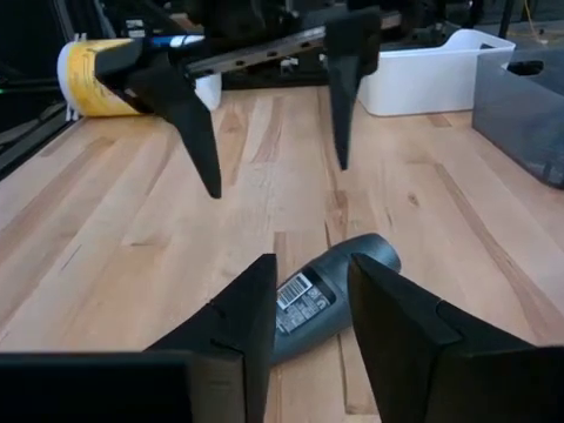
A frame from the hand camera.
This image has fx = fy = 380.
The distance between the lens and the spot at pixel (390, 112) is 20.7 inches.
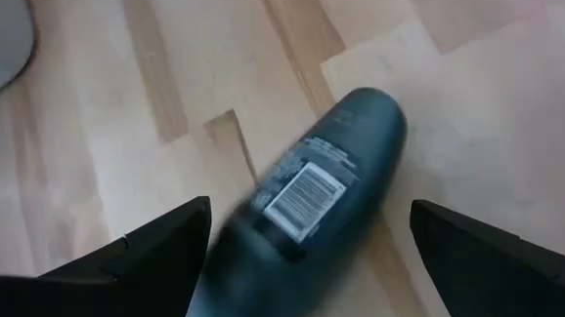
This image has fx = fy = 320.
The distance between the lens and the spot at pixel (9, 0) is 7.3 inches.
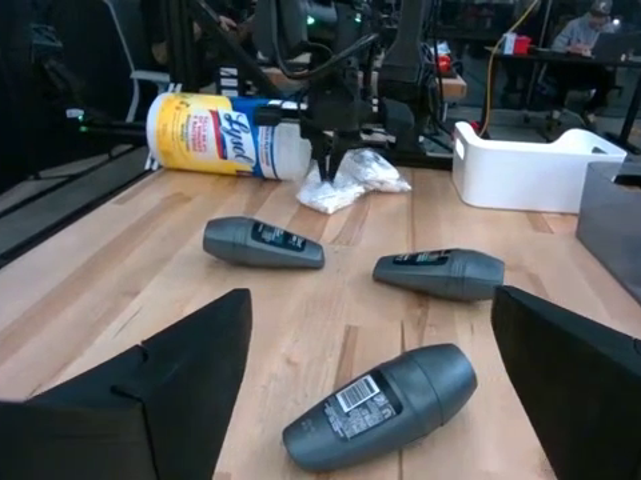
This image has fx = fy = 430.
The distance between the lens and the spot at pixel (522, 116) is 159.4 inches.
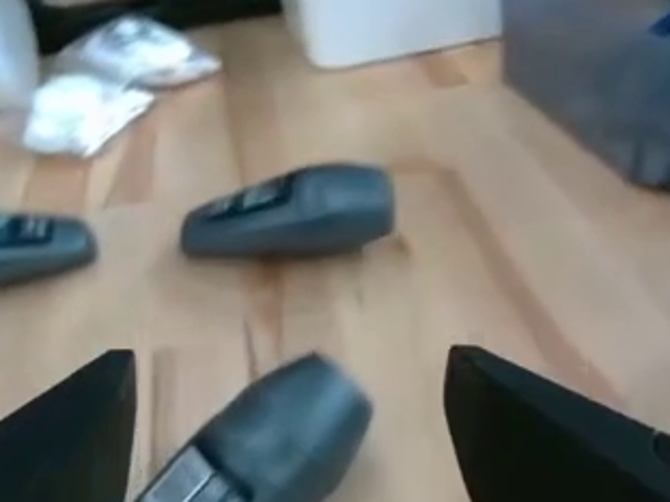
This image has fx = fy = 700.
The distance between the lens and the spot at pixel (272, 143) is 18.0 inches.
